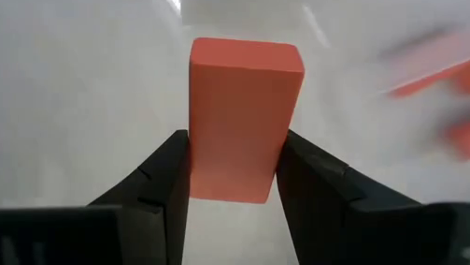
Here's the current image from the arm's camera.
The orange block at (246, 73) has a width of 2.8 cm.
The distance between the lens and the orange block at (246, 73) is 7.9 cm.
